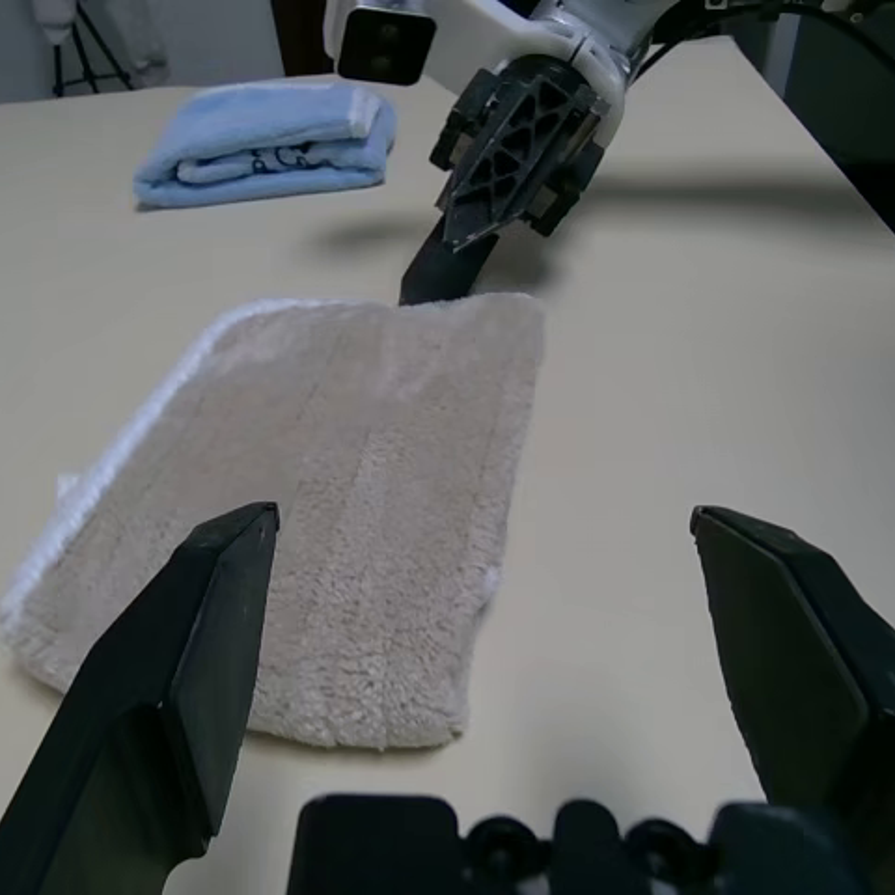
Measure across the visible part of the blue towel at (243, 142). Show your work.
Actual size: about 16.9 cm
Opposite edges: (153, 152), (394, 126)
Apparent size = sqrt((394 - 153)^2 + (152 - 126)^2) = 242 px
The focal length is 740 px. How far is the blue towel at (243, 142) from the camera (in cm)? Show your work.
Depth = focal length * actual size / apparent size = 740 * 16.9 / 242 = 51.7 cm
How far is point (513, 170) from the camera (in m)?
0.320
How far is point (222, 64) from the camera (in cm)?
209.4
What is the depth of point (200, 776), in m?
0.083
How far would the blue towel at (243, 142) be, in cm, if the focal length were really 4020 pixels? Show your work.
Depth = focal length * actual size / apparent size = 4020 * 16.9 / 242 = 280.7 cm
